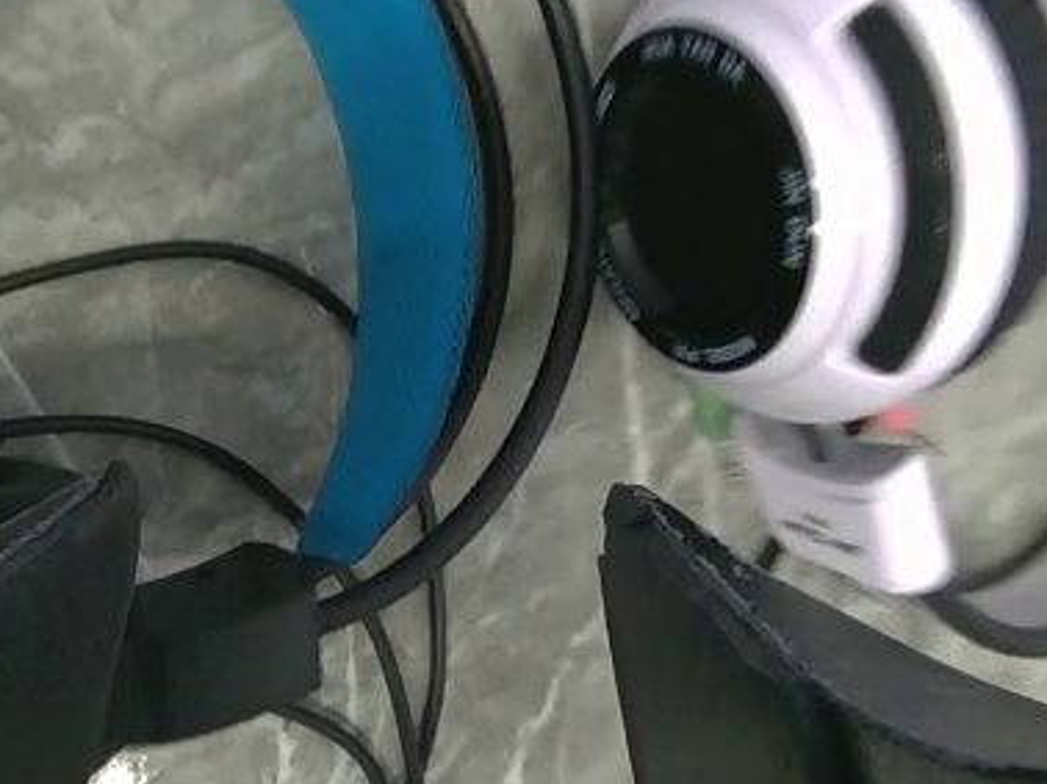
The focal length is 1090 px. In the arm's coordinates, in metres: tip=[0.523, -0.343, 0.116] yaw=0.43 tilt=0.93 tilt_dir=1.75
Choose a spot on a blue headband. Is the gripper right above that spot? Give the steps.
Blue headband: pixel (403, 101)
Going straight down, the gripper lands at: (249, 455)
Error right in the picture ≈ 0.023 m
Error up in the picture ≈ 0.072 m
Picture right, in the arm's axes = (cos(yaw), sin(yaw)) = (cos(0.43), sin(0.43)) = (0.909, 0.417)
Picture up, in the arm's axes = (-sin(yaw), cos(yaw)) = (-0.417, 0.909)
Move = error right × picture right + error up × picture up = 0.023 × (0.909, 0.417) + 0.072 × (-0.417, 0.909) = (-0.009, 0.075) m
Goal = tip + move = (0.523, -0.343) + (-0.009, 0.075) = (0.514, -0.268) m
Distance to move = √((-0.009)² + 0.075²) = 0.076 m
Lined up (within 0.02 m)? 0.076 ≥ 0.02, so no
